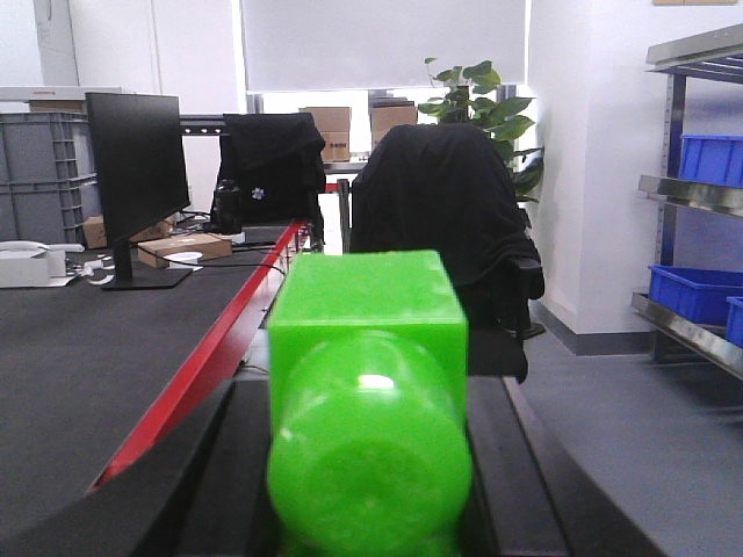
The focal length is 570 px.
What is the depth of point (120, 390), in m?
0.85
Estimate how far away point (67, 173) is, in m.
1.87
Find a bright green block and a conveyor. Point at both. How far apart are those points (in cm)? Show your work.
Bright green block: pixel (369, 371), depth: about 7.8 cm
Conveyor: pixel (81, 361), depth: about 96.8 cm
Difference across the image: about 49.4 cm
Depth difference = 96.8 - 7.8 = 89.0 cm
Straight-line distance = sqrt(difference across the image^2 + depth difference^2) = sqrt(49.4^2 + 89.0^2) = 101.8 cm
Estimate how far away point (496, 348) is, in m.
1.77
